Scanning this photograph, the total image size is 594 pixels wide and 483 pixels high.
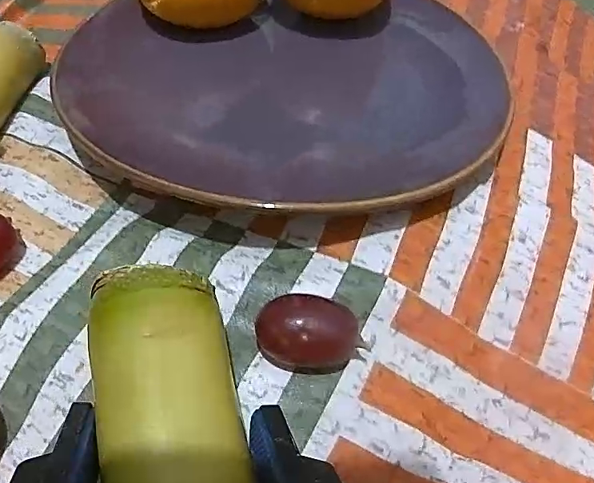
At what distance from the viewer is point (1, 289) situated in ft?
0.46

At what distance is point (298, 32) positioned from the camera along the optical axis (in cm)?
22.3

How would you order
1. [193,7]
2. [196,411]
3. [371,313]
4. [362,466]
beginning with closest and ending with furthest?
[196,411] < [362,466] < [371,313] < [193,7]

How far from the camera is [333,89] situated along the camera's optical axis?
199mm

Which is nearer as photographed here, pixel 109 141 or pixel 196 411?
pixel 196 411

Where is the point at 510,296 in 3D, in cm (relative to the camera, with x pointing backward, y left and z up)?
(-15.4, -7.2, -1.6)

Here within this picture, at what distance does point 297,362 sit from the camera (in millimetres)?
129

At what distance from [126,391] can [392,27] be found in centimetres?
20.4

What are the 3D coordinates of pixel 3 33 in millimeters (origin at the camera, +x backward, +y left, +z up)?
(-182, 126, 101)

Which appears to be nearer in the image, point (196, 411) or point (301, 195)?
point (196, 411)

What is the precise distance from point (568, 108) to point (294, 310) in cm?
18.4

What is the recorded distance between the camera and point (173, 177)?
15.5 centimetres

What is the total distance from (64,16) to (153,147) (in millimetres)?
137

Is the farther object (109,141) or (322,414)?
(109,141)

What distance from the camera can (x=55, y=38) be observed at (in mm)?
221

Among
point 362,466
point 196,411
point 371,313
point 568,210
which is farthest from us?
point 568,210

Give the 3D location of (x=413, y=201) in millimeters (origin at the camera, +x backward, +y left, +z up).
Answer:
(-150, -36, 13)

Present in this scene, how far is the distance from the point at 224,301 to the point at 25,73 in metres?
0.14

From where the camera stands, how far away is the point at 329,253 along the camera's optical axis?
15.4 cm

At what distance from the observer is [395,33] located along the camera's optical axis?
222 mm

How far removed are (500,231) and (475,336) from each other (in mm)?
39

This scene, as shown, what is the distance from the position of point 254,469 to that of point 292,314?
0.04 m

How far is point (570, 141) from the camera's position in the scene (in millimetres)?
201
